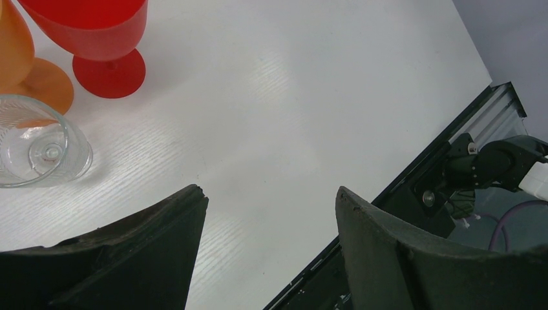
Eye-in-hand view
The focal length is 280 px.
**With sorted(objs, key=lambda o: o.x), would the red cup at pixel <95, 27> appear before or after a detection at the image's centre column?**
before

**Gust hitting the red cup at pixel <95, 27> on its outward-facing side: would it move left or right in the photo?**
right

